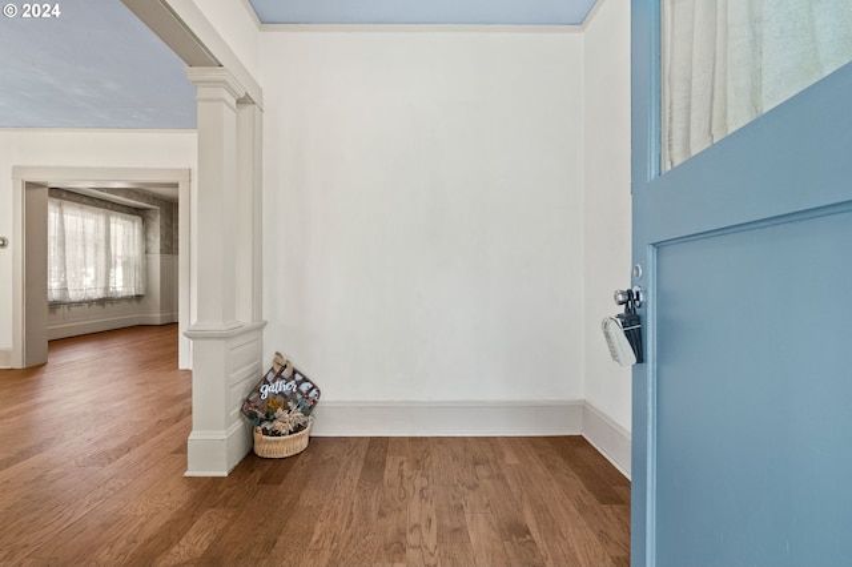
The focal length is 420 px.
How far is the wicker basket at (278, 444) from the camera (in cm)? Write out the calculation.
Edges: (253, 444), (309, 441)
Physical size ≈ 28.4 cm
Size in pixels = √((309 - 253)² + (444 - 441)²) = 56 px
Distance from the camera = focal length × physical size / size in pixels = 420 × 28.4 / 56 = 213.0 cm
